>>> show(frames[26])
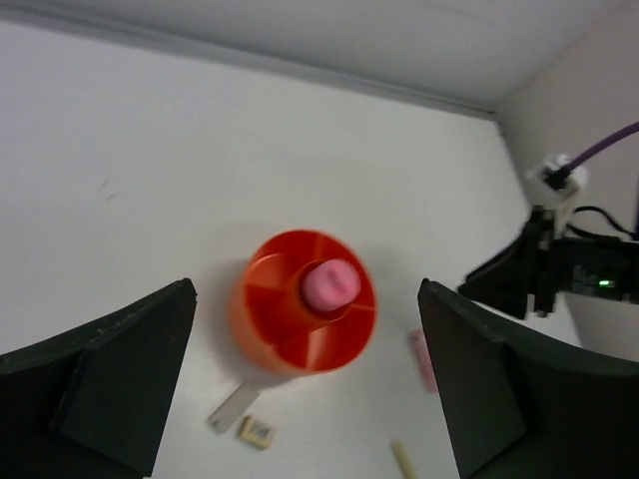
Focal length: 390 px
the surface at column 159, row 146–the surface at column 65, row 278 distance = 7.6 in
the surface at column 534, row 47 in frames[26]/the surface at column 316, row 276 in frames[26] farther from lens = the surface at column 534, row 47 in frames[26]
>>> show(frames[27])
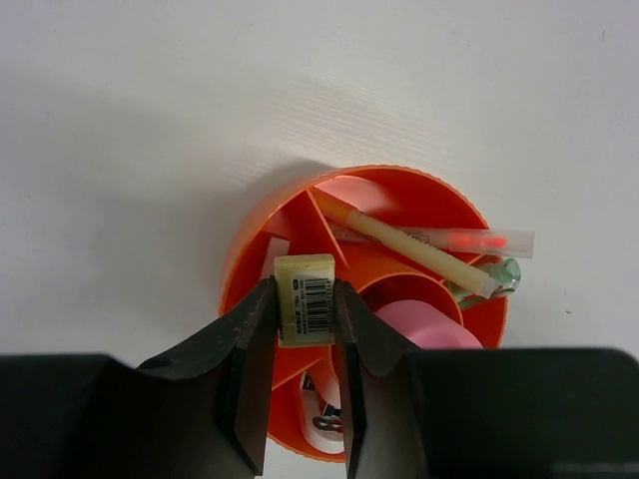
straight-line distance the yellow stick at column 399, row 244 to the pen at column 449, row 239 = 1.0 in
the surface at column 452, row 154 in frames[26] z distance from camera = 29.4 in
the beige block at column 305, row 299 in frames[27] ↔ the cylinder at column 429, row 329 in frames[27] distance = 1.8 in
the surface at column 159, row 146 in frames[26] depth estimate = 19.3 in
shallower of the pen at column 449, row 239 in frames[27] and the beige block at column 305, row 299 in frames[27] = the beige block
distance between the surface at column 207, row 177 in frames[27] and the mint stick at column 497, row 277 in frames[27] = 7.0 in
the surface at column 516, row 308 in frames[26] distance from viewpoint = 16.1 in
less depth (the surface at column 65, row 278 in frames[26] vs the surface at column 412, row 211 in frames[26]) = the surface at column 65, row 278 in frames[26]
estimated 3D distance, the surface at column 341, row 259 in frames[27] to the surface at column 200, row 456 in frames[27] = 4.9 in
